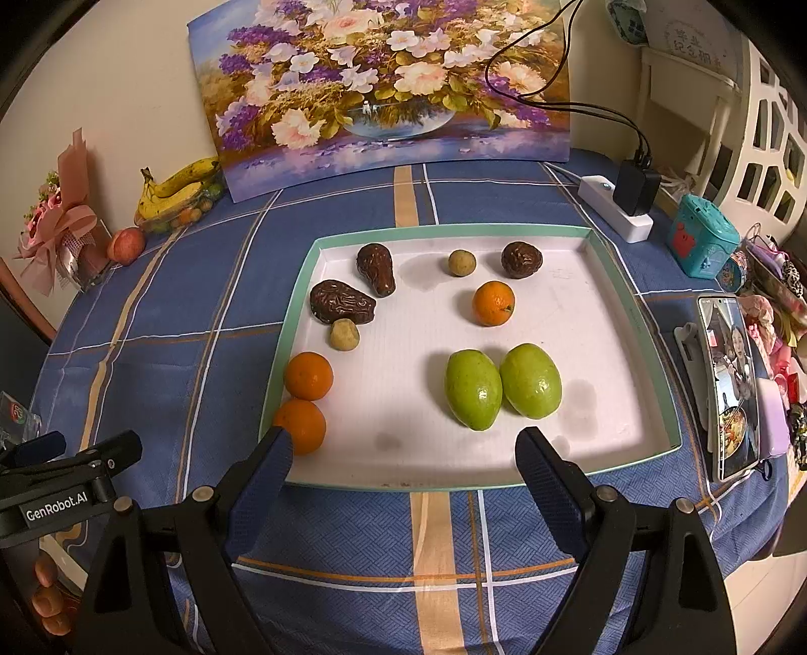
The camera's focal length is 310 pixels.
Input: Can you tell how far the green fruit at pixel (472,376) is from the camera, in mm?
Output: Approximately 183 millimeters.
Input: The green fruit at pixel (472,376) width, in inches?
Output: Approximately 1.4 inches.
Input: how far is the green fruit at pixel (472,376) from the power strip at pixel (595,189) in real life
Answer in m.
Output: Approximately 0.329 meters.
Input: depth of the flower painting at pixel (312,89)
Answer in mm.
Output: Approximately 323 millimeters.
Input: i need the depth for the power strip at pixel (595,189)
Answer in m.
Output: Approximately 0.306 meters.
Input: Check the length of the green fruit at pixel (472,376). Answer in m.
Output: Approximately 0.050 meters.
